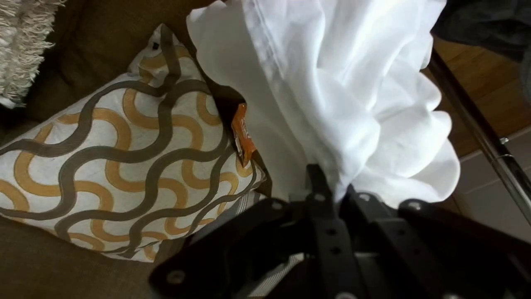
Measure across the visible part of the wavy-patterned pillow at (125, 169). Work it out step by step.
Actual size ≈ 37.1 cm
Edges: (47, 230), (213, 102)
Size in pixels = √((213 - 47)² + (230 - 102)²) = 210 px
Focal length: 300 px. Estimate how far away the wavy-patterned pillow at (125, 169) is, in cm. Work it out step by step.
Depth = focal length · actual size / size in pixels = 300 · 37.1 / 210 = 53.0 cm
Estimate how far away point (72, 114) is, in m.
0.513
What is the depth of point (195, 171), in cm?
59.8
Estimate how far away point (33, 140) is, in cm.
49.1
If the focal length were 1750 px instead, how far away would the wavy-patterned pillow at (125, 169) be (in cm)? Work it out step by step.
Depth = focal length · actual size / size in pixels = 1750 · 37.1 / 210 = 309.2 cm
